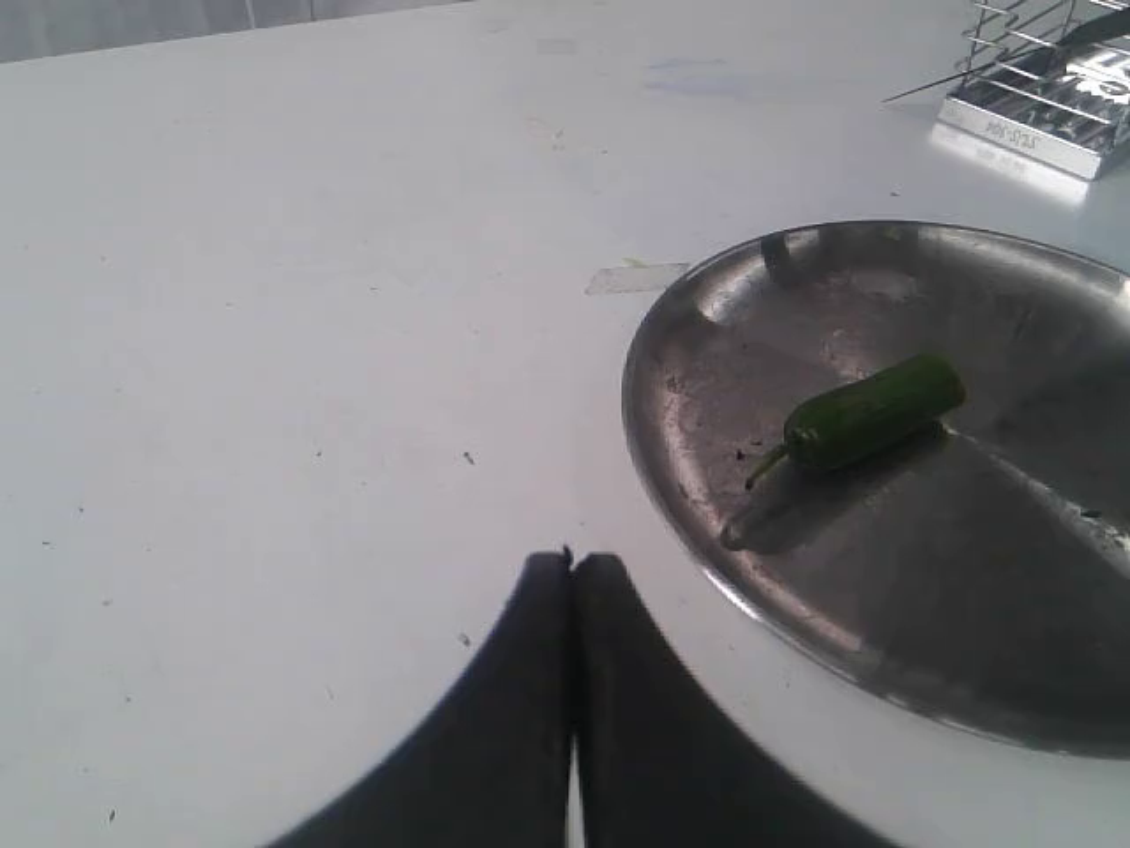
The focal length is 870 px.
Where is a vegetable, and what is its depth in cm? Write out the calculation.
Pixel: (866, 412)
Edge pixels: (835, 389), (863, 460)
Apparent size = sqrt((863 - 835)**2 + (460 - 389)**2) = 76 px
True size ~ 2.6 cm
Distance from the camera = focal length * true size / apparent size = 870 * 2.6 / 76 = 29.8 cm
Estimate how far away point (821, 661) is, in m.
0.24
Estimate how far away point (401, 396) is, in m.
0.33
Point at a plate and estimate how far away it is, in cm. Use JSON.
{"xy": [883, 585], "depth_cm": 26.5}
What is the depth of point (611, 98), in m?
0.55
